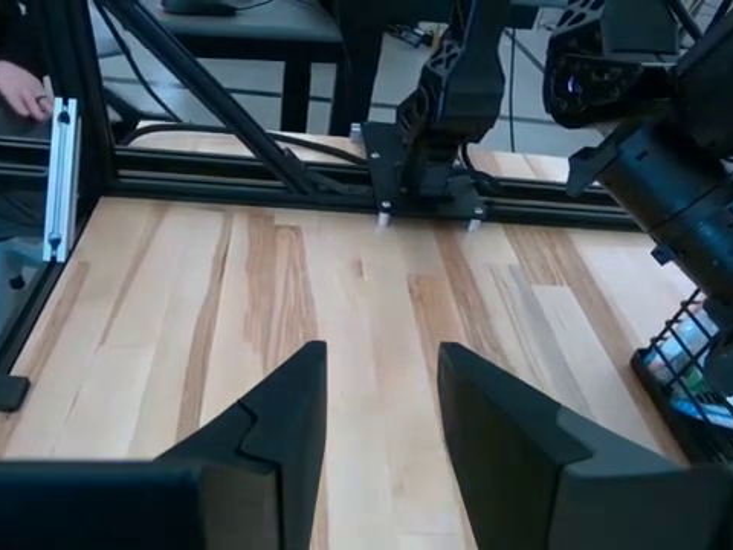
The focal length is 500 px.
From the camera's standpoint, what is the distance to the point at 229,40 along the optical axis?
0.792 metres

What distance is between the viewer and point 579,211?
2.041ft

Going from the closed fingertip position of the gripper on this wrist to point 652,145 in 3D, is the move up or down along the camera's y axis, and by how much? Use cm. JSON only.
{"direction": "up", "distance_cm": 9.3}

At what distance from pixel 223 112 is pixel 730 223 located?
1.336 ft

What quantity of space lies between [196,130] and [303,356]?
0.613 m

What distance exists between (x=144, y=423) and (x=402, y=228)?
1.102ft

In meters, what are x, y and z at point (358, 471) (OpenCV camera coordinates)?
(-0.006, 0.135, 0.340)

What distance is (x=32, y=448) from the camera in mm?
309

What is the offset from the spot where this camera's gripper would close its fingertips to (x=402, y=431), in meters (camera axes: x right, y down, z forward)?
(0.022, 0.097, 0.260)

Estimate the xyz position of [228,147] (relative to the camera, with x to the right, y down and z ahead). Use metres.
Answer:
(-0.174, -0.160, 0.613)

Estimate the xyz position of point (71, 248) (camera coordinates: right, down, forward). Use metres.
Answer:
(-0.278, -0.025, 0.447)

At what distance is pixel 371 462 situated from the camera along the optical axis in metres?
0.346

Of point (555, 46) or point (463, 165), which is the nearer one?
point (555, 46)

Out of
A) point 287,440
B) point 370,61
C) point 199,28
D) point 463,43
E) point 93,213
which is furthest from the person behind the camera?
point 370,61

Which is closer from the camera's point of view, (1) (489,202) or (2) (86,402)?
(2) (86,402)

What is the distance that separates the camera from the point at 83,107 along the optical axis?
446 mm

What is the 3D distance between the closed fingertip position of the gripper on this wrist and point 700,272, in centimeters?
26.8

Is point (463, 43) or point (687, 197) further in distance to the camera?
point (463, 43)

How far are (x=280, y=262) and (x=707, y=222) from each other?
1.117 feet

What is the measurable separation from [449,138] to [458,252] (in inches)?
4.76

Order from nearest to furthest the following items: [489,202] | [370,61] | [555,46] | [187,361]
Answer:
[555,46] < [187,361] < [489,202] < [370,61]

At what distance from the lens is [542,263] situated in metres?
0.554

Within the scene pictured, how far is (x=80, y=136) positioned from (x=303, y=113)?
3.453ft

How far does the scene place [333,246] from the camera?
51.7 centimetres

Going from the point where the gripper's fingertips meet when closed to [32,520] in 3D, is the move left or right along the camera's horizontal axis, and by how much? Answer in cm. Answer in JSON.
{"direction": "left", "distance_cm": 2.8}

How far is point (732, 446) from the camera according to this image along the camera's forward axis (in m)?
0.366

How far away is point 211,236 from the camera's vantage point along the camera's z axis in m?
0.498
